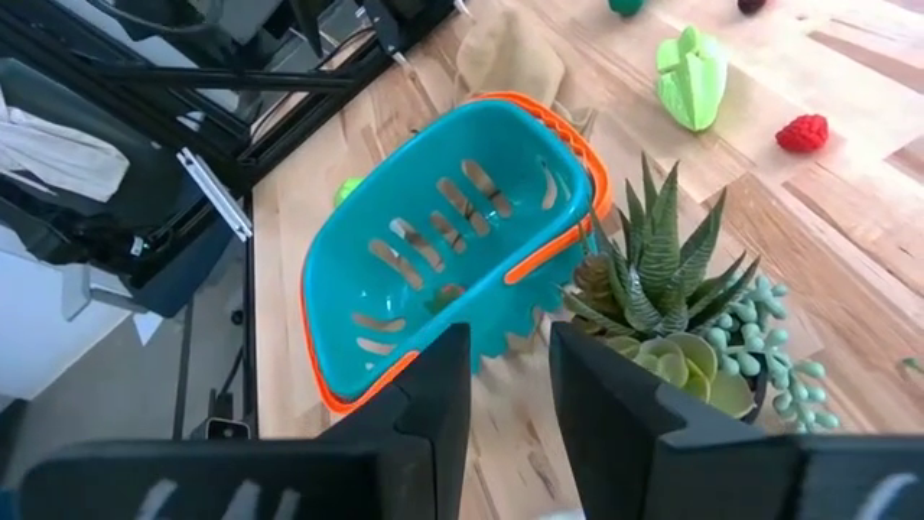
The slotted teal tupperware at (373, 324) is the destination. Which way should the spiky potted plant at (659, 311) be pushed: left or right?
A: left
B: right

A

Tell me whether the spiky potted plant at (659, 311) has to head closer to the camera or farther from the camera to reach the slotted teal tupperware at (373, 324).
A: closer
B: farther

B

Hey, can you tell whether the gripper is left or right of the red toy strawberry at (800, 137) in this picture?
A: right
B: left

B

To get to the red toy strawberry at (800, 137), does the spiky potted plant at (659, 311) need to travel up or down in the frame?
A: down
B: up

B

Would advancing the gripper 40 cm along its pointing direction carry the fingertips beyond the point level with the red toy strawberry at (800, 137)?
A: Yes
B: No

A

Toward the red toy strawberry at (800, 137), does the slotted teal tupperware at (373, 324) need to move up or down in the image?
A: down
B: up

B

